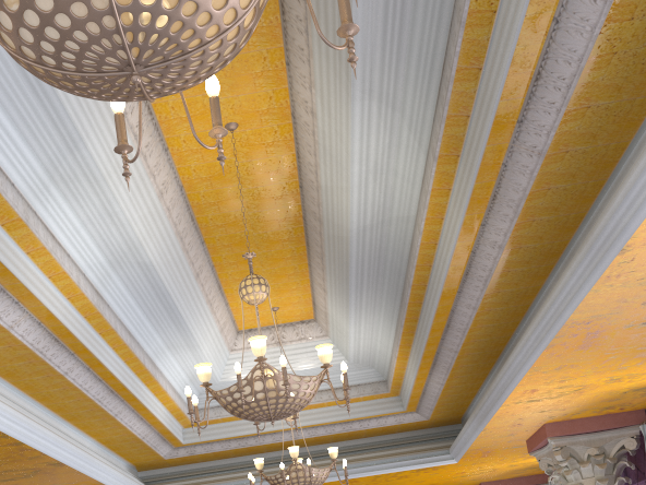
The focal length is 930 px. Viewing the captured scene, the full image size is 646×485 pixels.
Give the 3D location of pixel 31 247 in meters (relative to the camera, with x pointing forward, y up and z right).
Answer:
(5.95, -0.03, -1.83)

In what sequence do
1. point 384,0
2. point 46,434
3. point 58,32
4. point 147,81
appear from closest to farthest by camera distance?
point 58,32
point 147,81
point 384,0
point 46,434

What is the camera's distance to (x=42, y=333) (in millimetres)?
6748

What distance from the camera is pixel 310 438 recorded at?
11730 mm

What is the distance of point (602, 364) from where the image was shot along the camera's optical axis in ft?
25.0

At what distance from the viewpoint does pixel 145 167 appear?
663 cm

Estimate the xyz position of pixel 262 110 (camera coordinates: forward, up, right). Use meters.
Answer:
(6.64, 0.84, -0.41)

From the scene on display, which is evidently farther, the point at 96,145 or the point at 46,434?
the point at 46,434

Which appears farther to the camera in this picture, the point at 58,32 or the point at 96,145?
the point at 96,145

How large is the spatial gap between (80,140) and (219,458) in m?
7.31

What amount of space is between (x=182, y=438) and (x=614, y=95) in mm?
7881

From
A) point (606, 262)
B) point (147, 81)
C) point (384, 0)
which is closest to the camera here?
point (147, 81)

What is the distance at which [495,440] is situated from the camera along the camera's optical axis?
415 inches

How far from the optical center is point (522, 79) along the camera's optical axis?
185 inches

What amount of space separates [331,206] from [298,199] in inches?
23.8

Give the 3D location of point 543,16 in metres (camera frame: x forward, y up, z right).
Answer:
(4.28, 0.89, 0.91)

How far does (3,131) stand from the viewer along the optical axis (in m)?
5.24

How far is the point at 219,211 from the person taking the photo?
26.0ft

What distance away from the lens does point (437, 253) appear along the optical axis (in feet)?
23.4

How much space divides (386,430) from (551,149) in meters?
7.41

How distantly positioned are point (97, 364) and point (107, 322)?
467 mm

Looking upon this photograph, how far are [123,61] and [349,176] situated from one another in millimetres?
4435
